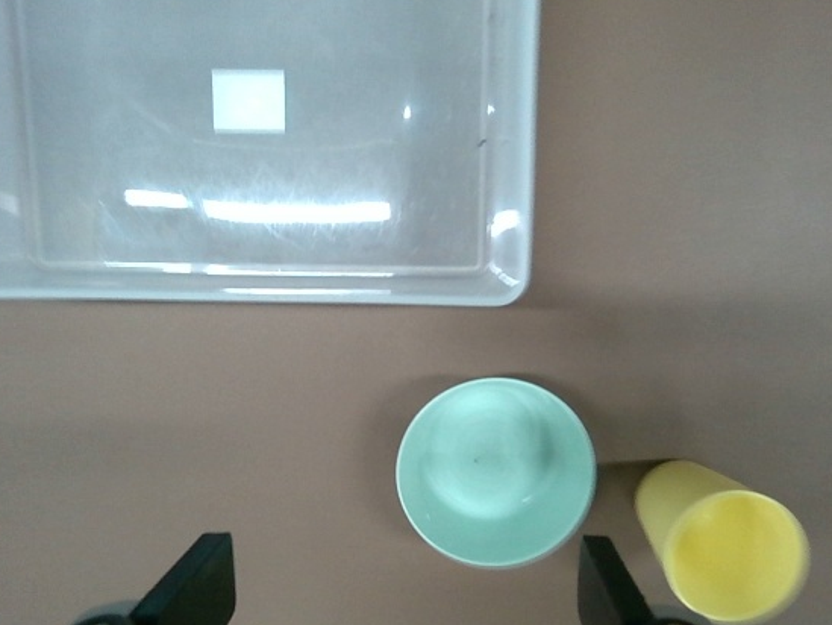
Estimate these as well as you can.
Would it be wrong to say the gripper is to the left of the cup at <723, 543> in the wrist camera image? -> no
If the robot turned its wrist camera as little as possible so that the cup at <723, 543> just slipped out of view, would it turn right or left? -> left
